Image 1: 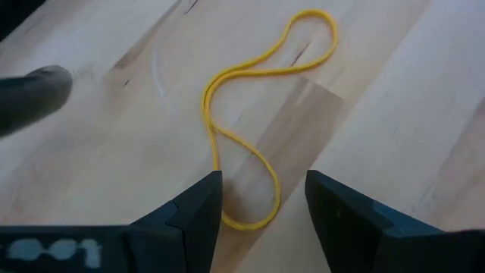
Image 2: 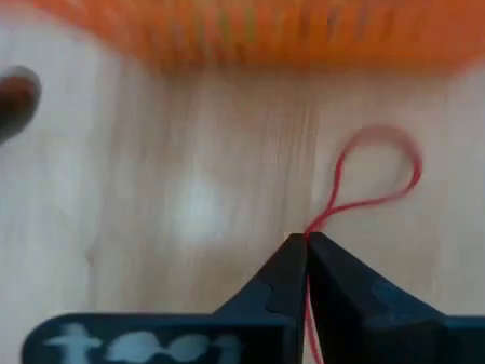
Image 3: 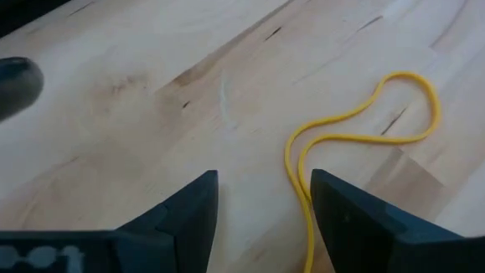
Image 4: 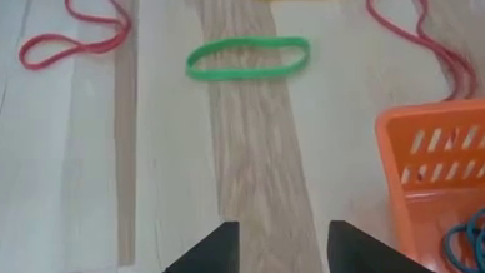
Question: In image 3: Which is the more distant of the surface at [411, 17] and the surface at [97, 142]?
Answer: It's the surface at [411, 17].

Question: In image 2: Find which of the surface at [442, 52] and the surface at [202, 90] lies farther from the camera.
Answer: The surface at [202, 90], I'd say.

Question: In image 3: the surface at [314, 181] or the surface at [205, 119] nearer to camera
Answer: The surface at [314, 181] is the nearer one.

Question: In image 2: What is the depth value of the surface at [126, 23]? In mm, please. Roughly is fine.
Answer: 117 mm or so.

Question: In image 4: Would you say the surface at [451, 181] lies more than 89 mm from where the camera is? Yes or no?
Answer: Yes.

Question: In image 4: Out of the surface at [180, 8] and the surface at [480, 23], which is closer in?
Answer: That would be the surface at [480, 23].

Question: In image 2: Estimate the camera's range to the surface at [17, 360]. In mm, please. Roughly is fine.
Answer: Roughly 133 mm.

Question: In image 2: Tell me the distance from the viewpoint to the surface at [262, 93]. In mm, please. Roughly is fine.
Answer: It's about 129 mm away.

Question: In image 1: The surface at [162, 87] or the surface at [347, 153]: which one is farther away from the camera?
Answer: I think the surface at [162, 87].

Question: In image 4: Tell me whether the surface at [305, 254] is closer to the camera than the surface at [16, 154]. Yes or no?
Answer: Yes.

